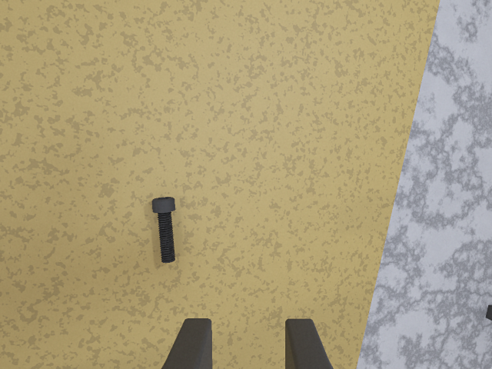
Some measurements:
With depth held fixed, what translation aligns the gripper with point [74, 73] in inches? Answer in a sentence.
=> For the TCP to aim directly at point [74, 73], the required in-plane correction is 5.4 inches left and 5.5 inches up.
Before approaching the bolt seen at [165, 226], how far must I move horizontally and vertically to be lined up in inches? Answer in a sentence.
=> The alignment correction needed for the bolt seen at [165, 226] in the tool frame is 2.8 inches left and 0.7 inches up.
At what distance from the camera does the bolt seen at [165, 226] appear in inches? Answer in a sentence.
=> From where the picture was taken, the bolt seen at [165, 226] is about 10.1 inches away.
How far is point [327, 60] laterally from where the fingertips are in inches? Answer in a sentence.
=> The side-to-side move that centers the gripper on point [327, 60] is 2.8 inches right.
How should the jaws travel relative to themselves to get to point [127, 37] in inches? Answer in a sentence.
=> Getting the fingertips onto point [127, 37] requires moving 3.9 inches left, 6.7 inches up and 5.7 inches forward.
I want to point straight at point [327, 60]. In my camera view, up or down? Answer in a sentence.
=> In the wrist camera frame, the gripper points at point [327, 60] by going up.
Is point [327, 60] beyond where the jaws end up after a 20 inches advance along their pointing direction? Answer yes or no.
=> No.
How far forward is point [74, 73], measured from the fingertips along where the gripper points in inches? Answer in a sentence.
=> The remaining forward travel before the fingers are even with point [74, 73] is 5.3 inches.
